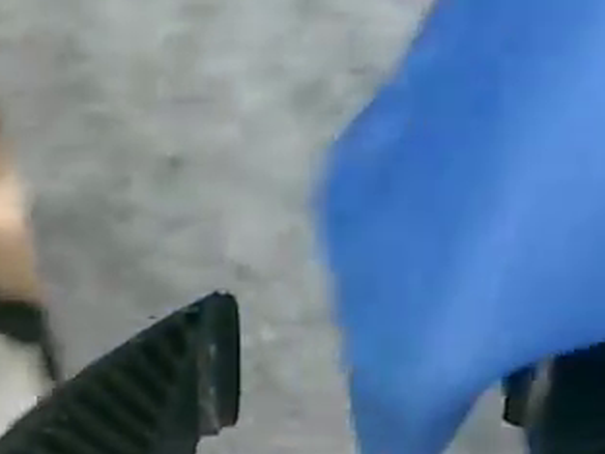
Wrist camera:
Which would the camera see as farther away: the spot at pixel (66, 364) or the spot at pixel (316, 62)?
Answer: The spot at pixel (66, 364)
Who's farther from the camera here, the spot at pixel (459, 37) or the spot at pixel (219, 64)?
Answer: The spot at pixel (219, 64)
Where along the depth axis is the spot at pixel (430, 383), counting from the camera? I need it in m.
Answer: Around 0.113 m
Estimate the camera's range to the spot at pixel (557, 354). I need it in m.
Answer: Around 0.114 m
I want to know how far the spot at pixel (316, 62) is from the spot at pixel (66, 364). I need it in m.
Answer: Around 0.086 m
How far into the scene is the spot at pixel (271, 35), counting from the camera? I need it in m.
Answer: Around 0.119 m
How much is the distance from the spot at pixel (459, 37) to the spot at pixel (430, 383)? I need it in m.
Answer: Around 0.044 m
